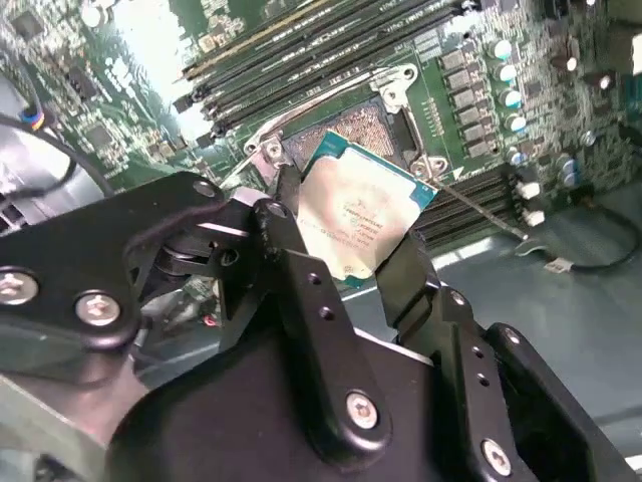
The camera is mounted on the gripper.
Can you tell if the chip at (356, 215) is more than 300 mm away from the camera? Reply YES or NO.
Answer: NO
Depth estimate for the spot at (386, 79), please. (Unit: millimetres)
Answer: about 208 mm
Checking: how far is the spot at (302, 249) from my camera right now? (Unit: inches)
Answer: about 3.9 in
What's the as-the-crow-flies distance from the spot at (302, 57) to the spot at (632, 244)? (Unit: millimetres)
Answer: about 200 mm
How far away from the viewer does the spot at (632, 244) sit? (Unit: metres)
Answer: about 0.209 m
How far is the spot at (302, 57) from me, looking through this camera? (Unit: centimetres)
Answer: about 20.1 cm
